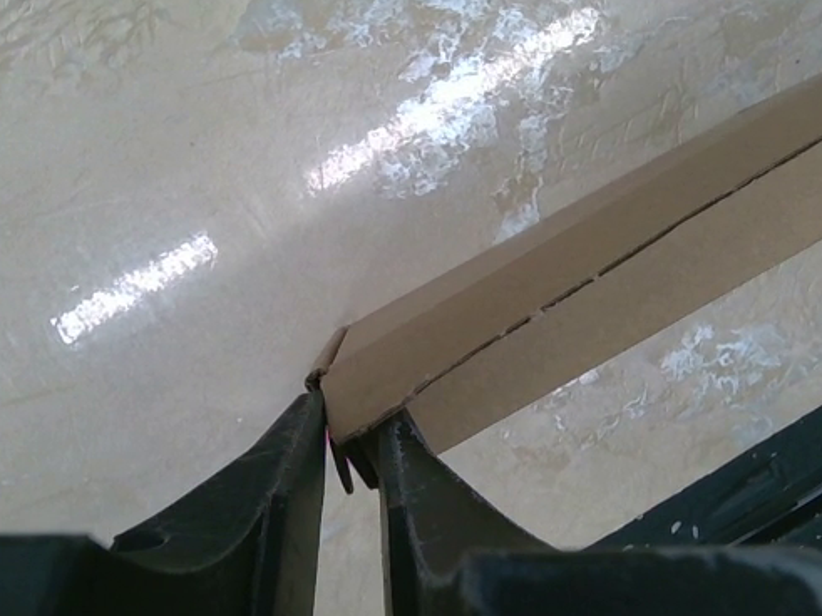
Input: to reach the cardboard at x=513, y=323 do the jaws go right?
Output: Yes.
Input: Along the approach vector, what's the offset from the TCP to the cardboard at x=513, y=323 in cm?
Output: Close to 1.0cm.
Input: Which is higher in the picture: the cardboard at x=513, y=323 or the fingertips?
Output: The cardboard at x=513, y=323 is higher in the picture.
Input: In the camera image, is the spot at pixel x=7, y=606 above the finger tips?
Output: No.
